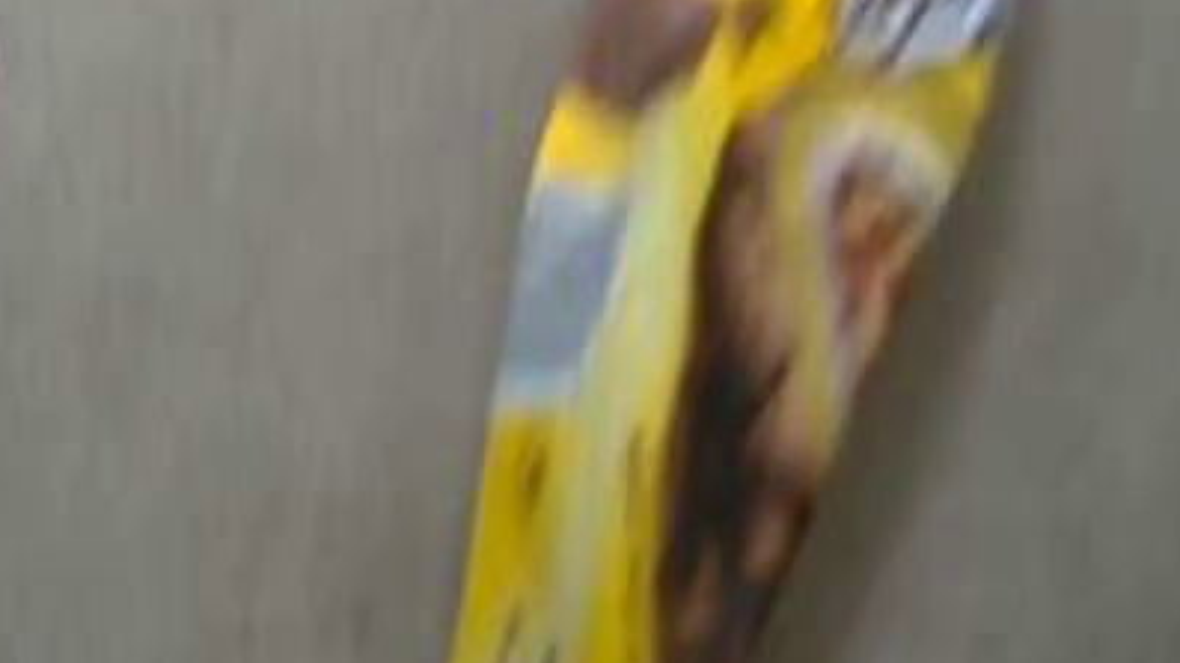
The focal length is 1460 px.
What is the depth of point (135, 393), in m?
0.22
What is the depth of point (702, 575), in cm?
18.4
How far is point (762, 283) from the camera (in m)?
0.19
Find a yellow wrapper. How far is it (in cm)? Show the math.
Position in the image: (768, 114)
Opposite edges: (499, 371), (831, 463)
Size in pixels = sqrt((831 - 499)^2 + (463 - 371)^2) = 345 px
Physical size ≈ 4.5 cm
Distance from the camera = focal length * physical size / size in pixels = 1460 * 4.5 / 345 = 19.0 cm
